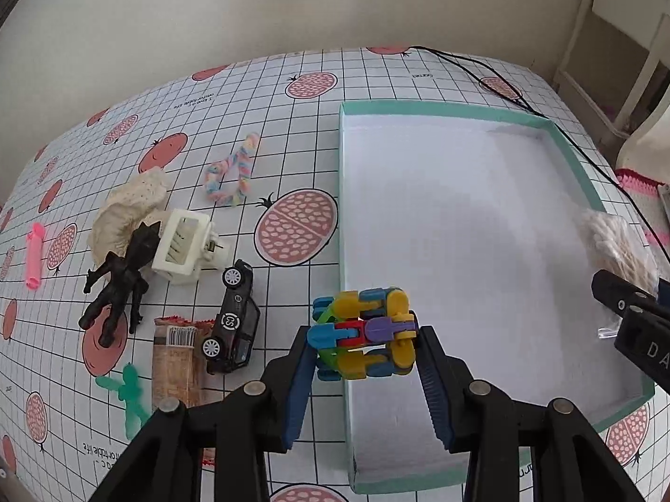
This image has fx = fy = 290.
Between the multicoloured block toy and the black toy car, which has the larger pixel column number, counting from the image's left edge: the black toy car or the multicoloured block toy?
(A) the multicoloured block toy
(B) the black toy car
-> A
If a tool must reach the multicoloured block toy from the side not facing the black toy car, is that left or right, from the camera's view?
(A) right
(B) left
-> A
